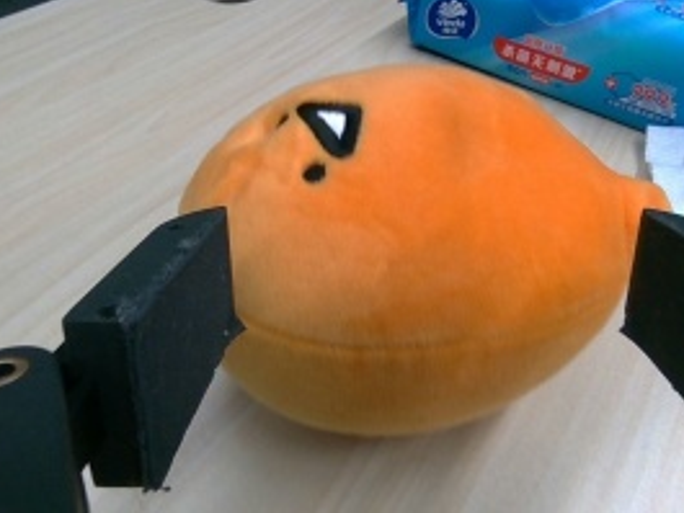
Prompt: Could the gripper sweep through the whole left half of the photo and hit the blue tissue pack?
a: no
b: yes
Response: a

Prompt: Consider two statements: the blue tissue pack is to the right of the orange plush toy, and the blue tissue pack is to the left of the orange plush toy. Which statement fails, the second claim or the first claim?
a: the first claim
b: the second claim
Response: b

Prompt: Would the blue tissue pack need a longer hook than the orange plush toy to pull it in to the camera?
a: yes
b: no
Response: a

